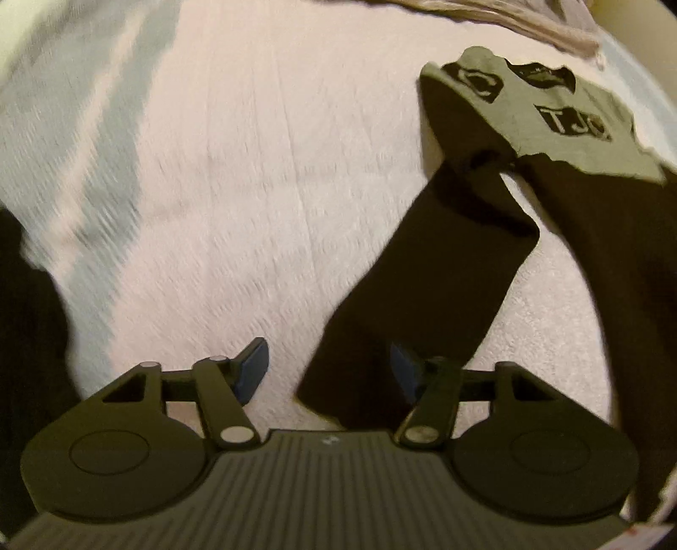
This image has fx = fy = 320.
The distance from the camera to the surface at (203,330) comes out to 7.1 inches.
Given the surface at (575,327) and the surface at (434,384), the farther one from the lens is the surface at (575,327).
As for the pink bedspread at (237,178) and the surface at (346,109), the farther away is the surface at (346,109).
